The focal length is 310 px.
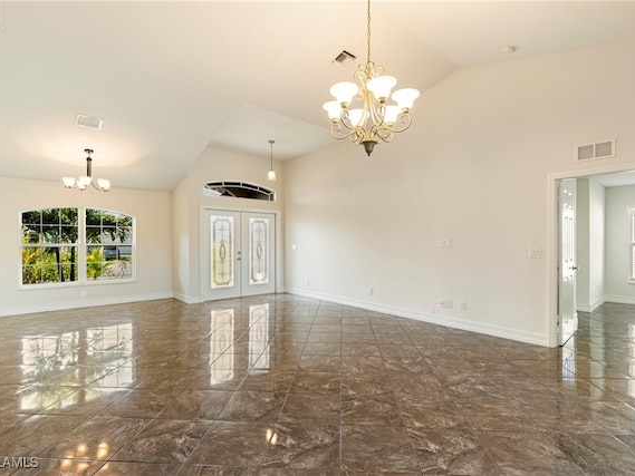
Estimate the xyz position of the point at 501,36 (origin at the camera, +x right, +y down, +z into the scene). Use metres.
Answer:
(2.13, -2.34, 3.55)

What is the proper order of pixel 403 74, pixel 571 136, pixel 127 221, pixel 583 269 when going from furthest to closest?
pixel 127 221
pixel 583 269
pixel 403 74
pixel 571 136

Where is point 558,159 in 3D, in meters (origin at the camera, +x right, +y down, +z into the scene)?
(2.97, -0.96, 3.77)

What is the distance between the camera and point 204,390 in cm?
282

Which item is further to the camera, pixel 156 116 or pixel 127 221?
pixel 127 221

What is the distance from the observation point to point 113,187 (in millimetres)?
6705

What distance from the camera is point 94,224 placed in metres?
6.60

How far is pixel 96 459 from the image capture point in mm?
1935

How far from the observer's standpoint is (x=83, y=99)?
13.7 ft

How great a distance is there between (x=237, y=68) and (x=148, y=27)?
996 mm

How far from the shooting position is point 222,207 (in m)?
7.17

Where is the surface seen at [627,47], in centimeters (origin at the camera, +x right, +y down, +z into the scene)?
(339, -208, 334)

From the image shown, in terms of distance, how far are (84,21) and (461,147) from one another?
481cm

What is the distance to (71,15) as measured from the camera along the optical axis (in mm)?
3028

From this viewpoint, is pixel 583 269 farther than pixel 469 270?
Yes

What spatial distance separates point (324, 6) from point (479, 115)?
269 cm

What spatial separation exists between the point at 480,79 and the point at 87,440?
5794 millimetres

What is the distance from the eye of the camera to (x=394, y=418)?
2.35 metres

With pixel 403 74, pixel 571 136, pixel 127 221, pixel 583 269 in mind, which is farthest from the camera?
pixel 127 221

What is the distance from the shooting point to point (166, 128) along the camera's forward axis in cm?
515

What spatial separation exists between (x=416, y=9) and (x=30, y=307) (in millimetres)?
7936

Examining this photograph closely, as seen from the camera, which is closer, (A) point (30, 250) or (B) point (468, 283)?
(B) point (468, 283)

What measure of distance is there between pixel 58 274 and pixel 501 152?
824cm
